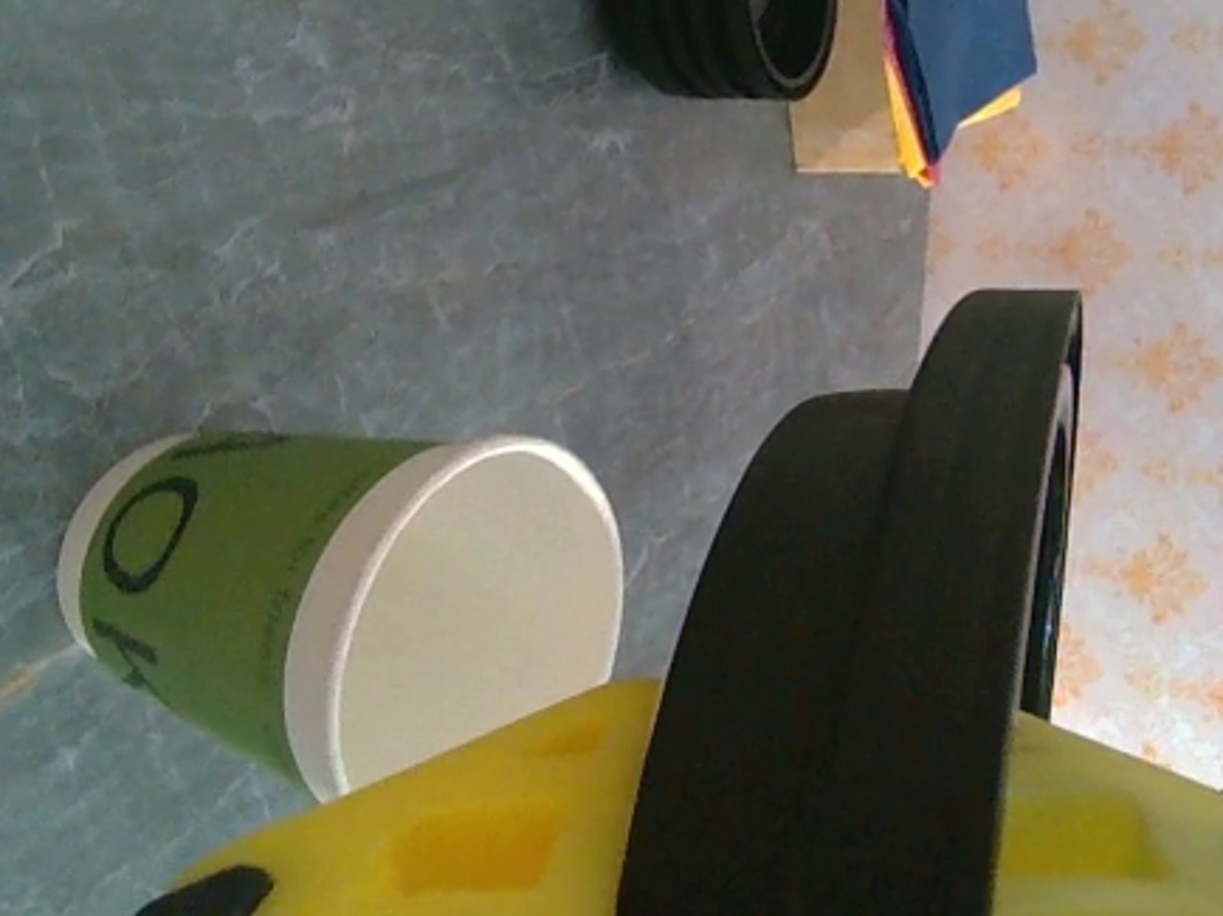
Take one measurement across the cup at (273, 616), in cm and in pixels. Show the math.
Physical size ≈ 12.9 cm
Endpoints: (62, 614), (618, 621)
Size in pixels = √((618 - 62)² + (621 - 614)²) = 556 px
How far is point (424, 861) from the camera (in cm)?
6.6
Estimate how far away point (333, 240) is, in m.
0.32
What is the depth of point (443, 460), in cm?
22.1
